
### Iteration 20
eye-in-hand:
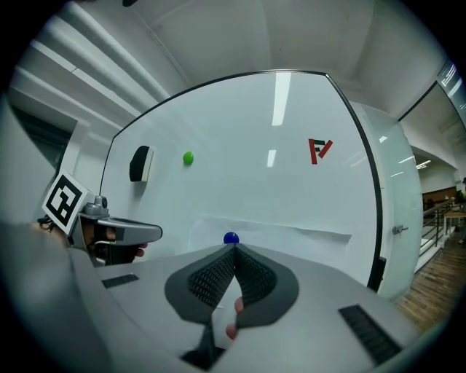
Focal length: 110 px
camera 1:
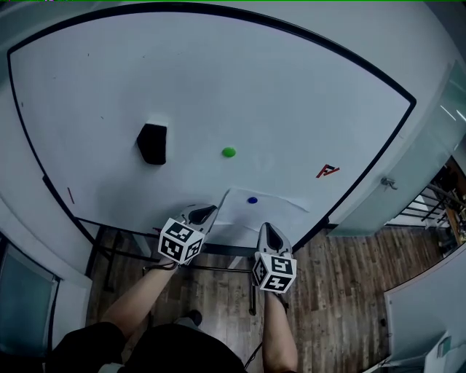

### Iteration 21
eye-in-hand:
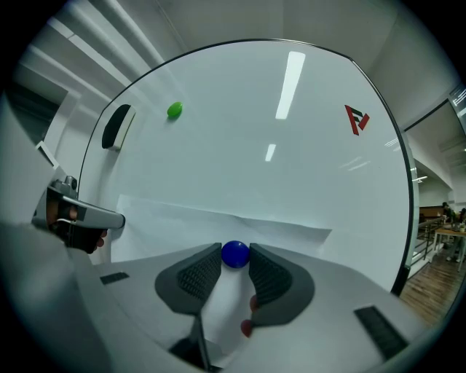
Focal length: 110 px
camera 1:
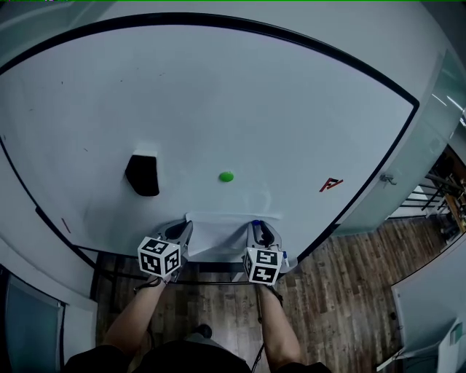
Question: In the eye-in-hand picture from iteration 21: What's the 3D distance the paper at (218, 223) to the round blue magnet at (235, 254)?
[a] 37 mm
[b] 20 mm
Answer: [a] 37 mm

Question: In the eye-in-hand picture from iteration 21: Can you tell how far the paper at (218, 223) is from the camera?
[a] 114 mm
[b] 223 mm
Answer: [a] 114 mm

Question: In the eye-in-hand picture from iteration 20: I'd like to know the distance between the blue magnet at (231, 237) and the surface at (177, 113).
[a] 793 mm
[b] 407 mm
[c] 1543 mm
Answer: [b] 407 mm

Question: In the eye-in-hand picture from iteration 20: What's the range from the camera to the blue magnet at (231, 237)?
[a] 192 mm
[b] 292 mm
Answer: [a] 192 mm

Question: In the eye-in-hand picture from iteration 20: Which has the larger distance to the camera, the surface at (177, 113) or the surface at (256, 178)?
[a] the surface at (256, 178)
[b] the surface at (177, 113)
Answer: [b] the surface at (177, 113)

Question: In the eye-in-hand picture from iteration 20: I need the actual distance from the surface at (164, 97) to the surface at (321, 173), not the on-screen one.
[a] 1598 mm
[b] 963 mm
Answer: [b] 963 mm

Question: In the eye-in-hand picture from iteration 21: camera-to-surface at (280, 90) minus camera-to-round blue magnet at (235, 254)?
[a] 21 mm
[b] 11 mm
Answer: [a] 21 mm

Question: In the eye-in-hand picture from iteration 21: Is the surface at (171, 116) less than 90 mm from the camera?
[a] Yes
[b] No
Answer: [b] No

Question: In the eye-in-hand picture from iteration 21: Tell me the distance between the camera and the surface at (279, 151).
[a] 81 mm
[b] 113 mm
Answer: [b] 113 mm

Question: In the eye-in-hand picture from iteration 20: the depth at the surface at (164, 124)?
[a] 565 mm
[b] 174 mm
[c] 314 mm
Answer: [c] 314 mm

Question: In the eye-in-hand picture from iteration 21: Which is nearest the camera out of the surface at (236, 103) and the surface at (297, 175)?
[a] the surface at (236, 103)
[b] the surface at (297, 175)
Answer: [b] the surface at (297, 175)

